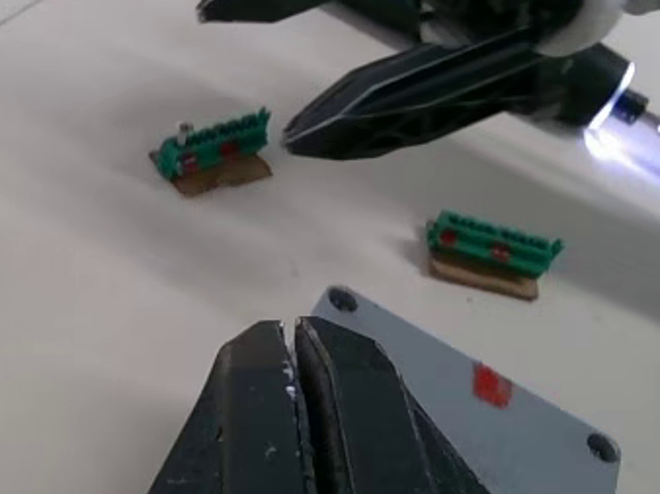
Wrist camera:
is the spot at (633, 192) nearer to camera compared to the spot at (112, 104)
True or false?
False

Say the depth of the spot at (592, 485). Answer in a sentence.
Along the camera's viewing axis, the spot at (592, 485) is 16.8cm out.

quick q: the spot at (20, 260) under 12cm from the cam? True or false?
False

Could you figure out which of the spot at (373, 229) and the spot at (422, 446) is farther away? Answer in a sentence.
Of the spot at (373, 229) and the spot at (422, 446), the more remote from the camera is the spot at (373, 229).

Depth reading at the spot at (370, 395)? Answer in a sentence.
Looking through the camera, the spot at (370, 395) is about 7.3cm away.

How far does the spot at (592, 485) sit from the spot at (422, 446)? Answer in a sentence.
In the real scene, the spot at (422, 446) and the spot at (592, 485) are separated by 11.5cm, point to point.

